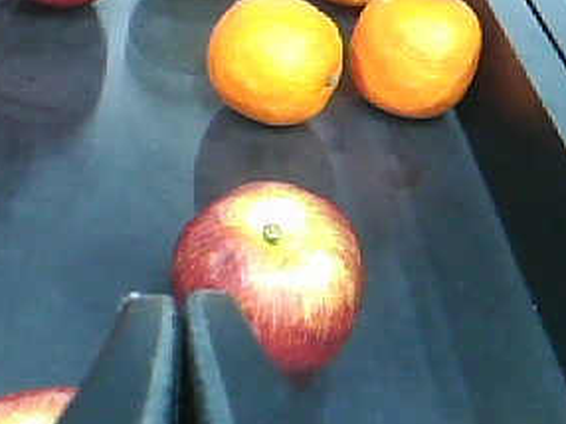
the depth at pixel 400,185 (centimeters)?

55.9 centimeters

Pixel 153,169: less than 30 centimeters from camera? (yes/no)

no

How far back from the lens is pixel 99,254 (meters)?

0.467 meters

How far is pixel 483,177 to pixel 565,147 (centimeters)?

10.0 centimeters

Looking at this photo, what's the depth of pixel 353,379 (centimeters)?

44.6 centimeters

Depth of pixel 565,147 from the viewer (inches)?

18.4 inches

